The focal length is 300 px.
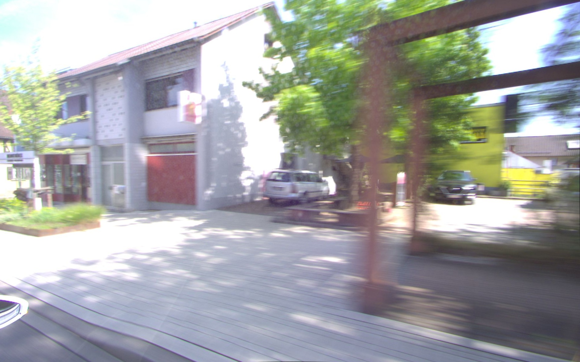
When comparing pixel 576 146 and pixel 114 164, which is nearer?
pixel 576 146

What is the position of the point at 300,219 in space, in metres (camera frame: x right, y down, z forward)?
(0.31, 0.94, 8.87)

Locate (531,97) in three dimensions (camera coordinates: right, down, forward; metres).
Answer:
(3.82, -1.36, 4.69)

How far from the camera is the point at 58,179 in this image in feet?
57.5

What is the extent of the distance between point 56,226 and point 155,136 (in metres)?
5.03

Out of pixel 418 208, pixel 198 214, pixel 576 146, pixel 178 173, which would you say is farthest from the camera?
pixel 418 208

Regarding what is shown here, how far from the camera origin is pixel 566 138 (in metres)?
4.09

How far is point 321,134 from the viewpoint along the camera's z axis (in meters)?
3.23

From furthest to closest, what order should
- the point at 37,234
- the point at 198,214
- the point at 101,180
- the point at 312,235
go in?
1. the point at 101,180
2. the point at 198,214
3. the point at 37,234
4. the point at 312,235

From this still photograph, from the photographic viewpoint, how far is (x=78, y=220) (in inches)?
354

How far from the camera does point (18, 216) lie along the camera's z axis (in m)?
8.55

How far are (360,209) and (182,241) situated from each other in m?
5.23

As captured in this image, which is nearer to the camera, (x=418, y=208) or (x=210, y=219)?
(x=210, y=219)

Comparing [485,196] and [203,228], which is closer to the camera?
[203,228]

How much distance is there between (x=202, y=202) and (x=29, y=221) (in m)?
5.16

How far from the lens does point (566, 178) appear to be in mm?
4126

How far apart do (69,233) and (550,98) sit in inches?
429

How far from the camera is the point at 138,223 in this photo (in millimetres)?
9209

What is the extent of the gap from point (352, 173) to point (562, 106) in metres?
19.9

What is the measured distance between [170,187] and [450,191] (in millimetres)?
13137

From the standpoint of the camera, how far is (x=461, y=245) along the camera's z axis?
556cm

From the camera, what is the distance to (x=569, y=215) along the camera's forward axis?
4117 mm

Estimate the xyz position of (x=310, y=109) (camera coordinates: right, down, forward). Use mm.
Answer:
(226, -821, 3288)
